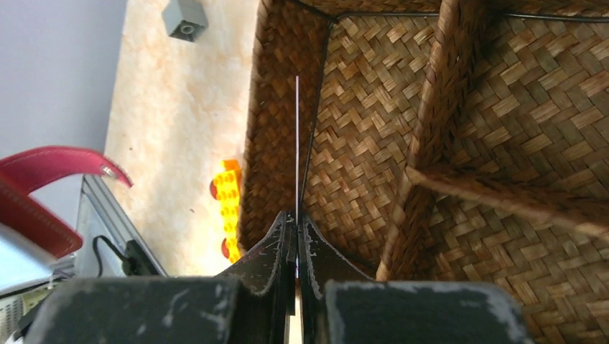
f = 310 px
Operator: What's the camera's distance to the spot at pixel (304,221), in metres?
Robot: I'd say 0.124 m.
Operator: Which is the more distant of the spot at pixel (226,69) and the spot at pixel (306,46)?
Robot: It's the spot at pixel (226,69).
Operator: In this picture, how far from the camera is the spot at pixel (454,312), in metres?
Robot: Somewhere near 0.031 m.
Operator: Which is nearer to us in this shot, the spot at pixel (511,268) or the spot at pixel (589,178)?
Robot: I'd say the spot at pixel (589,178).
